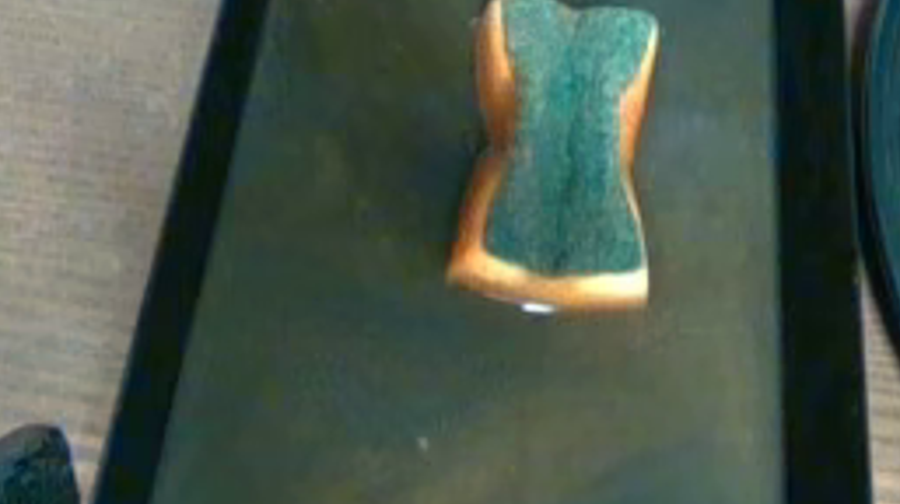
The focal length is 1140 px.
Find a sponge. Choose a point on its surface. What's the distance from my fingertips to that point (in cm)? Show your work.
Where the fingertips would meet: at (512, 492), depth ≈ 9.5 cm
Sponge: at (569, 145), depth ≈ 32.9 cm
Ahead = object depth − fingertip depth = 32.9 − 9.5 = 23.4 cm
Right of the fingertips ≈ 1.4 cm
Down from the fingertips ≈ -1.8 cm
Distance = √(ahead² + right² + down²) = √(23.4² + 1.4² + (-1.8)²) = 23.5 cm
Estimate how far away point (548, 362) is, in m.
0.324
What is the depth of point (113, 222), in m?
0.320
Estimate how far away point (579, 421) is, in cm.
31.9
